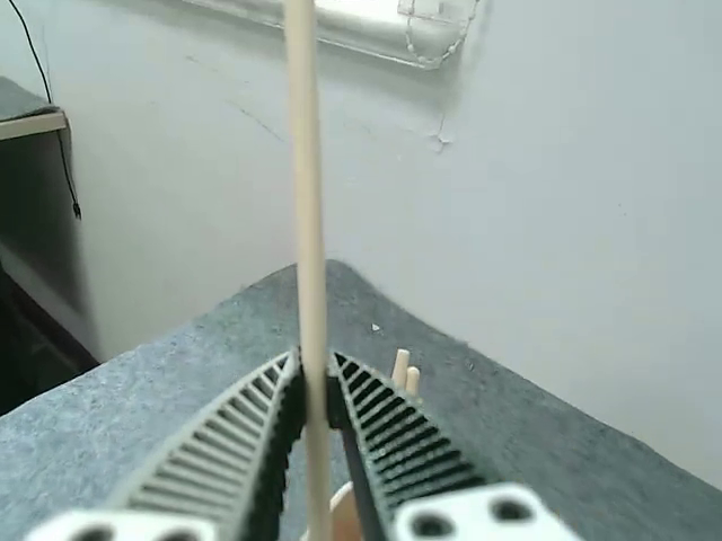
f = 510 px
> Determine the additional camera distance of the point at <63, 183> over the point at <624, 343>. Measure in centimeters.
56.1
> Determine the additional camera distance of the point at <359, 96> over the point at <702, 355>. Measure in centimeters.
9.8
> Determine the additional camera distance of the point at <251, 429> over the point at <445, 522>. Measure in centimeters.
2.2
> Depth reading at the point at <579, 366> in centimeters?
44.2
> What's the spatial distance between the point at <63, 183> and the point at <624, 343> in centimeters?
98.3
